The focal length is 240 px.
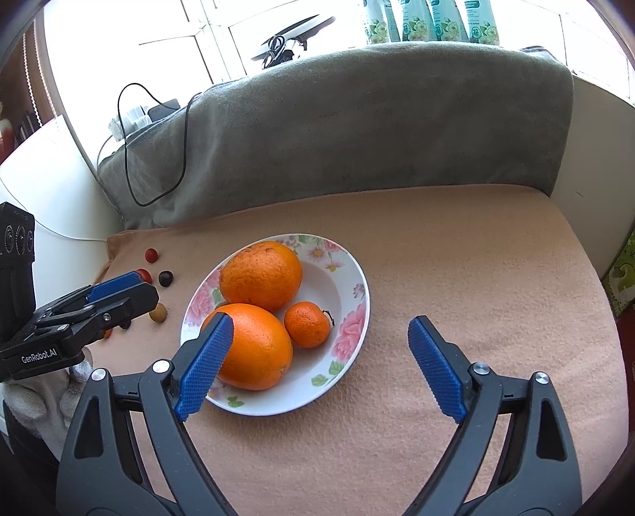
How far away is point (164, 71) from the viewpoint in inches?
23.27

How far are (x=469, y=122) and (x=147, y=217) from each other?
1.919 feet

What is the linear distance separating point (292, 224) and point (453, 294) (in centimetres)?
20.6

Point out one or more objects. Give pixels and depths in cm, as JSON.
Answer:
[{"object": "flowered white plate", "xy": [353, 278], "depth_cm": 19.8}, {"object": "small mandarin", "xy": [308, 324], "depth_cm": 17.2}]

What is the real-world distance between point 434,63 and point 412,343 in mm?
247

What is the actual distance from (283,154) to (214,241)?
0.168m

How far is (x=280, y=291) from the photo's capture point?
19.3 cm

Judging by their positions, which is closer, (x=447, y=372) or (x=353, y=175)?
(x=447, y=372)

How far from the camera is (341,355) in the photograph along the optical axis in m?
0.157

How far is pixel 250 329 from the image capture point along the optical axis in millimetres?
150

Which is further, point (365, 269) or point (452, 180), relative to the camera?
point (452, 180)

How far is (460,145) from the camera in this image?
227mm

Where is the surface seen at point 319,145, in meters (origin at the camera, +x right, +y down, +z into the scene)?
(0.001, -0.119, 0.262)

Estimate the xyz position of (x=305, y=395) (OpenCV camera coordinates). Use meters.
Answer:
(-0.009, 0.095, 0.141)

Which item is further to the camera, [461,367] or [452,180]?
[452,180]

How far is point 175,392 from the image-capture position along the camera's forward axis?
5.9 cm

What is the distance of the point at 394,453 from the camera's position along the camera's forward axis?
114 mm

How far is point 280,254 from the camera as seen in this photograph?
0.664ft
